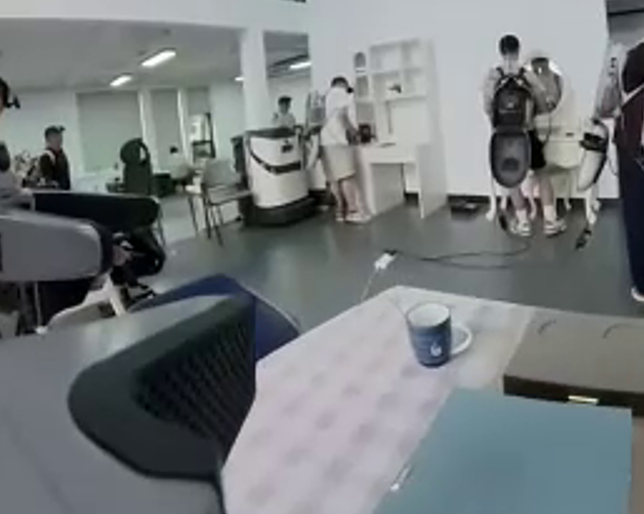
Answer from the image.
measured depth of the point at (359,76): 4139 millimeters
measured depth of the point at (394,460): 521 millimeters
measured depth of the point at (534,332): 591 millimeters
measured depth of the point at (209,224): 4486 millimeters
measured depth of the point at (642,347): 457 millimeters
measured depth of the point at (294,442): 600 millimeters
